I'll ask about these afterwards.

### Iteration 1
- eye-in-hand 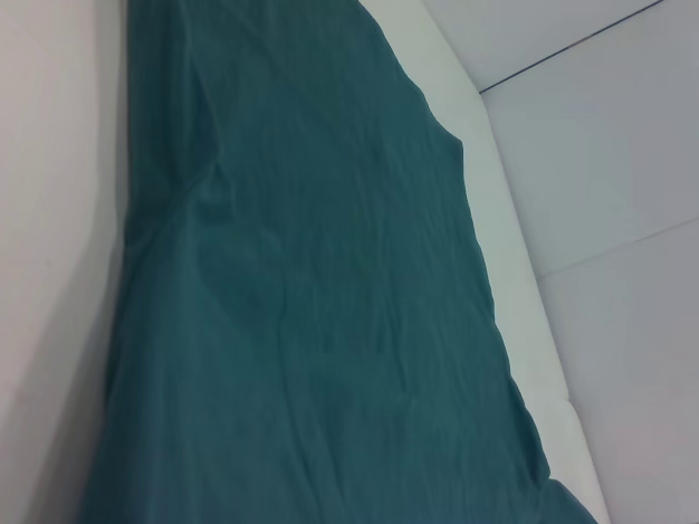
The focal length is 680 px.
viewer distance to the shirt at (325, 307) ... 37.5 centimetres
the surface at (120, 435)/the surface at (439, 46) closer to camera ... the surface at (120, 435)

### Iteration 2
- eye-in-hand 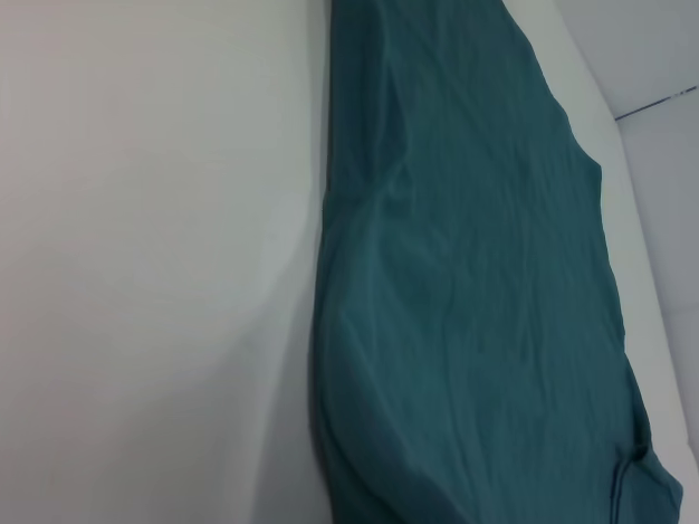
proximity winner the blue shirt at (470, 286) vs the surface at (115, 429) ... the surface at (115, 429)

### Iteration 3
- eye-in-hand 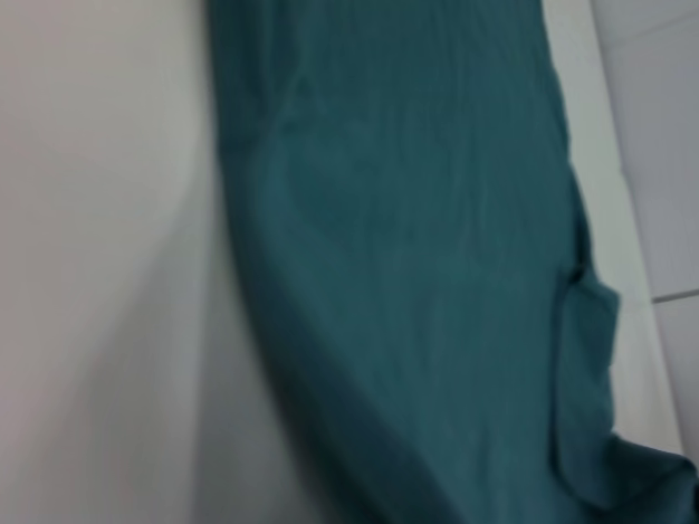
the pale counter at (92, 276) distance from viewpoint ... 19.8 centimetres

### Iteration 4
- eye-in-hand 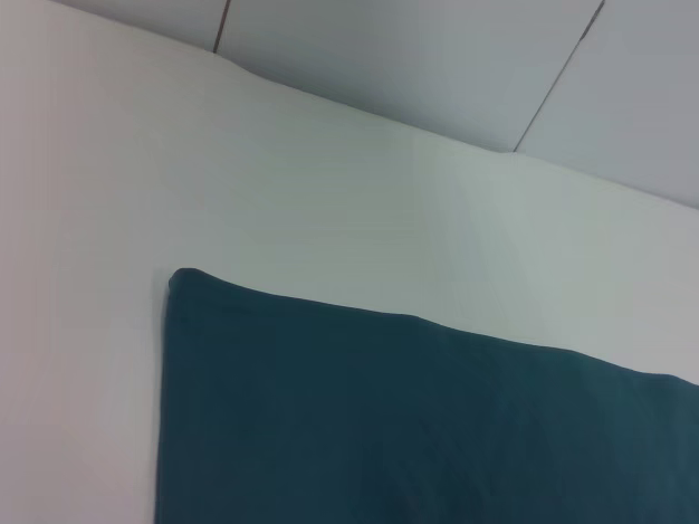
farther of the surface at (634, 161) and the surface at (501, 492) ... the surface at (634, 161)
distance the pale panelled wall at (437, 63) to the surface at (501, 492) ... 49.8 centimetres
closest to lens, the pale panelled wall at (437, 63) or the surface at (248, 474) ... the surface at (248, 474)

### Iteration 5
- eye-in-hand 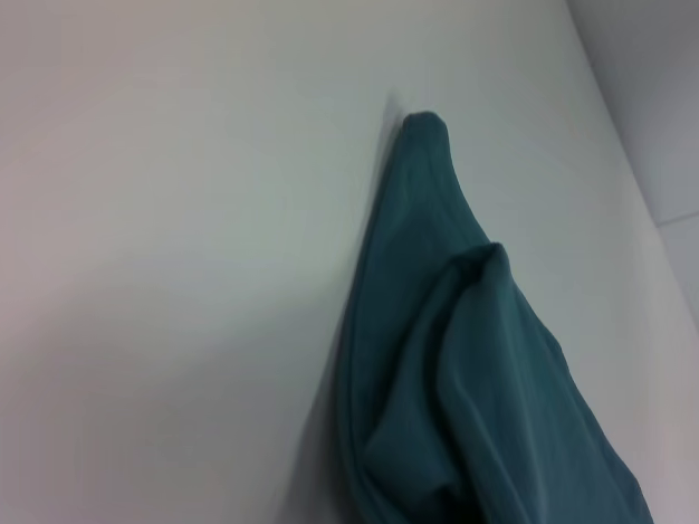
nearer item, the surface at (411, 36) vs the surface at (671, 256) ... the surface at (411, 36)
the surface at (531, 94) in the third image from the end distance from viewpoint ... 61.6 centimetres
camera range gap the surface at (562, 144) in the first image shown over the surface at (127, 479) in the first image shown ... 87.6 centimetres
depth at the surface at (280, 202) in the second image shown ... 26.4 centimetres
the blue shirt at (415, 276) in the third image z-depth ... 35.3 centimetres
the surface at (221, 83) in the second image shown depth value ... 25.5 centimetres
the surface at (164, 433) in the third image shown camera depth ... 20.5 centimetres
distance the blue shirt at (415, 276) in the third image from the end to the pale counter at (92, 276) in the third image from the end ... 19.0 centimetres
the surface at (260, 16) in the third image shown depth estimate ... 27.2 centimetres
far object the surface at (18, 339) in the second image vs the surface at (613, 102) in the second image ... the surface at (613, 102) in the second image
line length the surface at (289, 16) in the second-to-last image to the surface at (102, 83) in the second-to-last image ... 20.8 centimetres
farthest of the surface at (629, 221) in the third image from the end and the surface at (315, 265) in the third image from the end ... the surface at (629, 221) in the third image from the end
